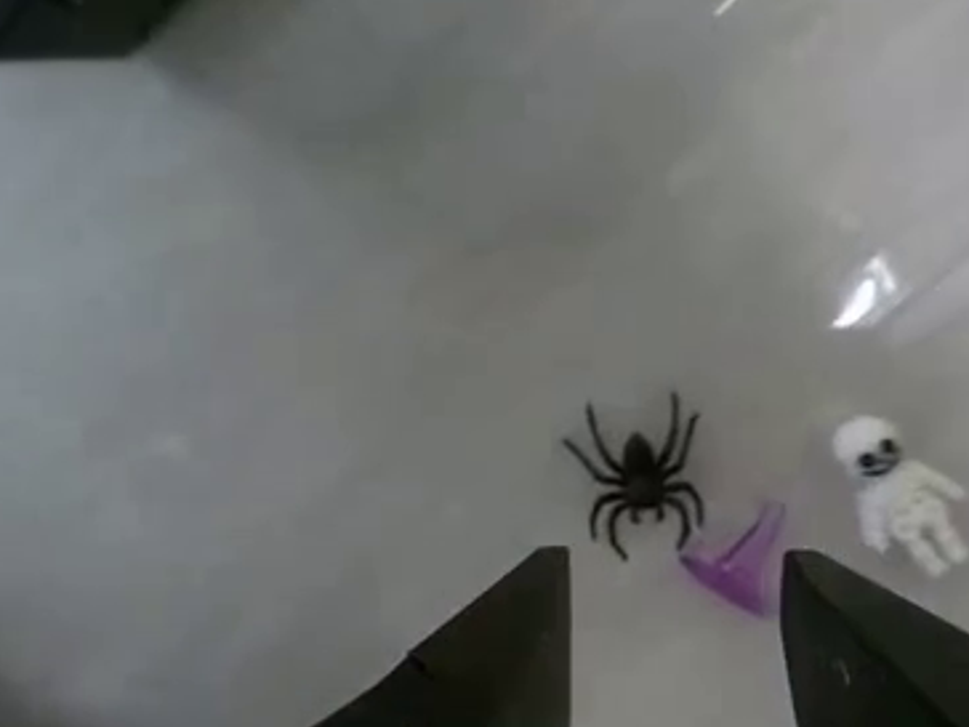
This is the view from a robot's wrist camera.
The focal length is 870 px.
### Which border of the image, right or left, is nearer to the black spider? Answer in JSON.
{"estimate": "right"}

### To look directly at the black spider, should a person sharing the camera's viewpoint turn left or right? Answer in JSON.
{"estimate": "right"}

